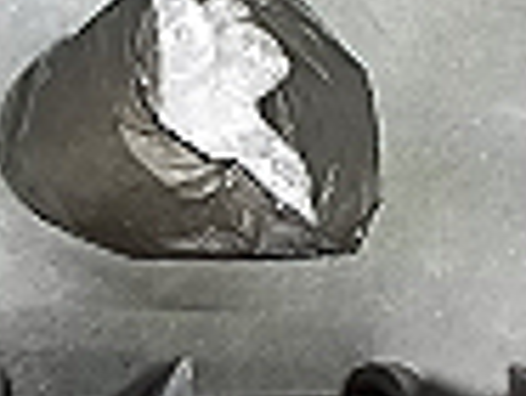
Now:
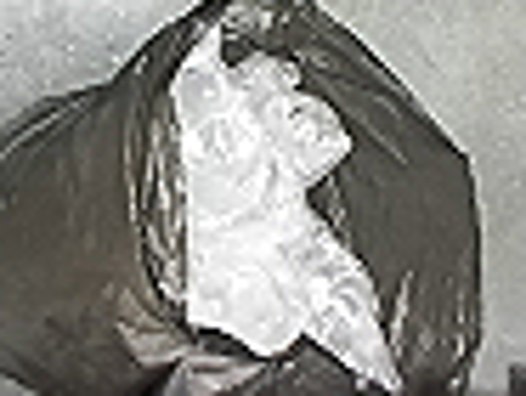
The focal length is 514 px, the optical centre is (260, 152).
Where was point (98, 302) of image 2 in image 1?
[110, 117]
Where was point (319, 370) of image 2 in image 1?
[248, 189]
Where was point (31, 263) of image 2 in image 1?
[70, 103]
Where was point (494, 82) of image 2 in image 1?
[439, 48]
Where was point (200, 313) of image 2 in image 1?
[169, 124]
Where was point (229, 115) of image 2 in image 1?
[189, 20]
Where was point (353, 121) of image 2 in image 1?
[295, 52]
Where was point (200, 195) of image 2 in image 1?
[172, 61]
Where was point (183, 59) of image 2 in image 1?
out of view
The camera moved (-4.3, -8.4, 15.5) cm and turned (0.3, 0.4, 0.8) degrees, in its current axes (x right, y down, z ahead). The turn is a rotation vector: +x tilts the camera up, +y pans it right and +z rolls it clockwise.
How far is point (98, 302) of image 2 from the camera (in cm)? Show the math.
Same point in image 1: (110, 117)
Lens distortion: small
Without the rotation = (110, 117) rotated by (-0.3, -0.4, -0.8) degrees = (106, 122)
Disparity in y = 122 - 302 = -180 px
Pixels from centre = 122 - 152 = -30 px
Depth = (focal length · move down - pixels from centre · move ahead) / disparity = (514 · (-8.4) - (-30) · 15.5) / (-180) = (-4317.6 - (-465)) / (-180) = -3852.6 / (-180) = 21.4 cm
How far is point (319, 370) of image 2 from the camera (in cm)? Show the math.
Same point in image 1: (248, 189)
Lens distortion: small
Without the rotation = (248, 189) rotated by (-0.3, -0.4, -0.8) degrees = (245, 192)
Disparity in y = 192 - 370 = -178 px
Pixels from centre = 192 - 152 = 40 px
Depth = (focal length · move down - pixels from centre · move ahead) / disparity = (514 · (-8.4) - 40 · 15.5) / (-178) = (-4317.6 - 620) / (-178) = -4937.6 / (-178) = 27.7 cm
